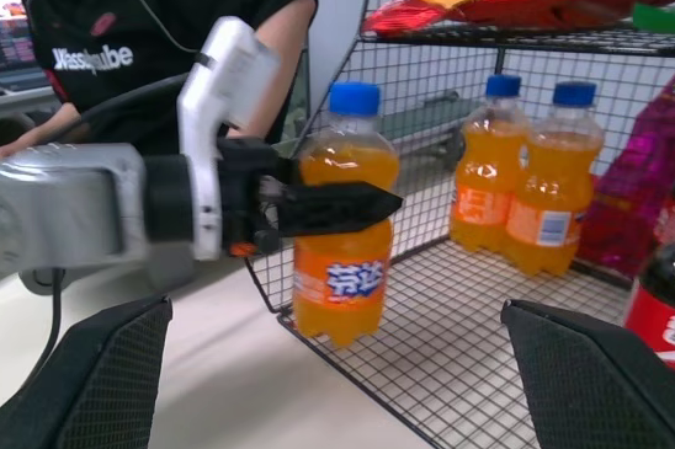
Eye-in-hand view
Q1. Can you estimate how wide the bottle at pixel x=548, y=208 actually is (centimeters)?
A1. 5.4cm

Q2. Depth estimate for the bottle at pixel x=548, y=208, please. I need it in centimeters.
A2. 39.5cm

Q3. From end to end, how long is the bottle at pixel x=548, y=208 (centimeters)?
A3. 15.6cm

